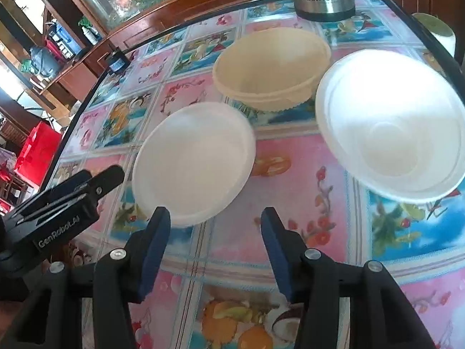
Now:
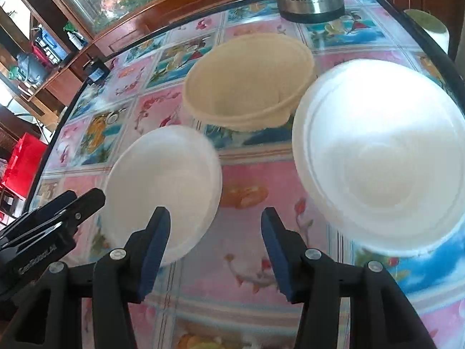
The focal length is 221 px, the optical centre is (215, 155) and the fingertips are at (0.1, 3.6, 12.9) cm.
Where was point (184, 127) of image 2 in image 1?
[216, 103]
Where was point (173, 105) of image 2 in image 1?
[199, 90]
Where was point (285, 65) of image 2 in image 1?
[304, 55]
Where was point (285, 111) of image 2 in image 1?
[307, 90]
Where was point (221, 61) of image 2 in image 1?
[247, 50]
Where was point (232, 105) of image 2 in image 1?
[258, 86]
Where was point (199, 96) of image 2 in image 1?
[229, 77]
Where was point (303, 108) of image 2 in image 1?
[322, 90]
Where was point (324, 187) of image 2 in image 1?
[341, 158]
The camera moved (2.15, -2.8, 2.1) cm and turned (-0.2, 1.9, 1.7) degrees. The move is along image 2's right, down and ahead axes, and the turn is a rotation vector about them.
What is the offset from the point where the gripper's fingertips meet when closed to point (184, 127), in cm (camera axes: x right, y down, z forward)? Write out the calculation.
Same point in image 1: (216, 103)
Lens distortion: small
With the camera's turn undone = (216, 103) rotated by (0.2, -1.9, -1.7) degrees = (207, 102)
Parallax in y = 102 - 127 = -25 px
Pixels from centre = 102 - 155 = -53 px
Depth = (focal length * move down - pixels from centre * move ahead) / parallax = (221 * (-2.8) - (-53) * 2.1) / (-25) = (-618.8 - (-111.3)) / (-25) = -507.5 / (-25) = 20.3 cm
Right of the camera = (x - centre x) * depth / focal length = (184 - 215) * 20.3 / 221 = -2.8 cm
Down from the camera = (y - centre y) * depth / focal length = (127 - 155) * 20.3 / 221 = -2.6 cm
From the fingertips = (right, down, depth) - fingertips = (-2.8, -2.6, 20.3) - (0.1, 3.6, 12.9) = (-2.9, -6.2, 7.4) cm
Between the fingers? no
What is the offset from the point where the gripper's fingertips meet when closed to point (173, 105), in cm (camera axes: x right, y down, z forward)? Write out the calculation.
Same point in image 1: (199, 90)
Lens distortion: small
With the camera's turn undone = (199, 90) rotated by (0.2, -1.9, -1.7) degrees = (190, 90)
Parallax in x = 190 - 173 = 17 px
Pixels from centre = 190 - 215 = -25 px
Depth = (focal length * move right - pixels from centre * move ahead) / parallax = (221 * 2.15 - (-25) * 2.1) / 17 = (475.15 - (-52.5)) / 17 = 527.65 / 17 = 31.0 cm
Right of the camera ≈ -6.2 cm
Down from the camera ≈ -7.2 cm
From the fingertips = (right, down, depth) - fingertips = (-6.2, -7.2, 31.0) - (0.1, 3.6, 12.9) = (-6.3, -10.8, 18.1) cm
Between the fingers? no
